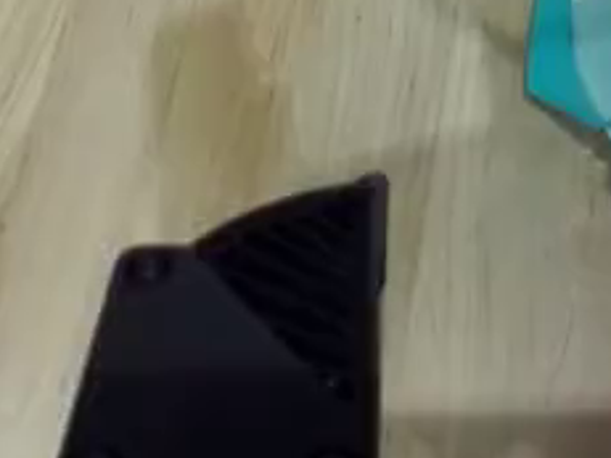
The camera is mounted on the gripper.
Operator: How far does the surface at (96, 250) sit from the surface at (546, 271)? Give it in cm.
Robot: Best guess: 14.3cm.
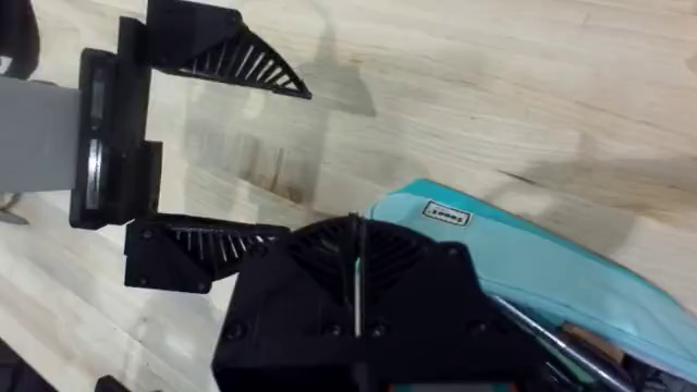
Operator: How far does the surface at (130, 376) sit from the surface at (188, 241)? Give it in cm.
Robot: Best guess: 32.5cm.
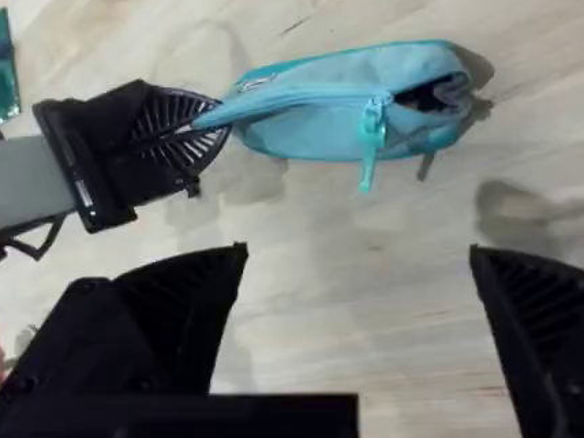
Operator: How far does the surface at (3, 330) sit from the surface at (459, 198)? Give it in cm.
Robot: Best guess: 86.3cm.
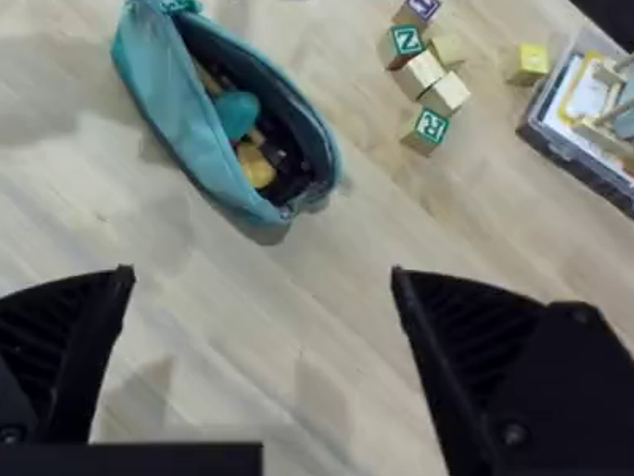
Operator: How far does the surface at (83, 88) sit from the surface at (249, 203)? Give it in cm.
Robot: Best guess: 19.0cm.
